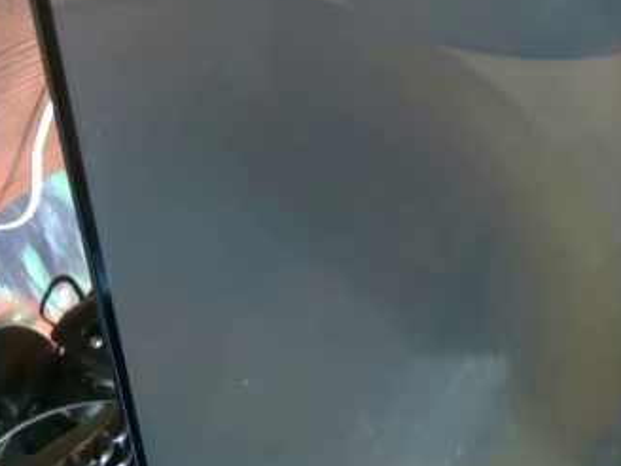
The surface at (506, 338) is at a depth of 7.8 centimeters.
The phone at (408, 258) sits 7.5 centimeters from the camera.
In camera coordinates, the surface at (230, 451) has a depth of 9.0 centimeters.
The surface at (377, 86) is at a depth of 6.7 centimeters.
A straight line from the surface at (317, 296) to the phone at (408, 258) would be 1.3 centimeters long.
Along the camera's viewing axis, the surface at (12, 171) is 66.3 centimeters out.
